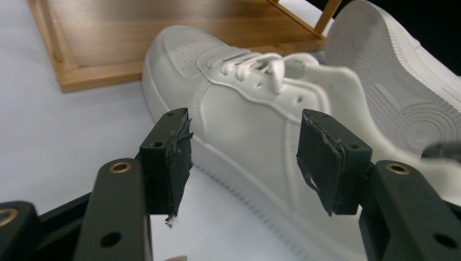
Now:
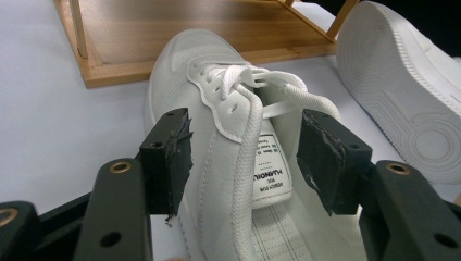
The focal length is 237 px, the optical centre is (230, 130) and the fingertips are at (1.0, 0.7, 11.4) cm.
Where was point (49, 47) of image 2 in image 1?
[23, 50]
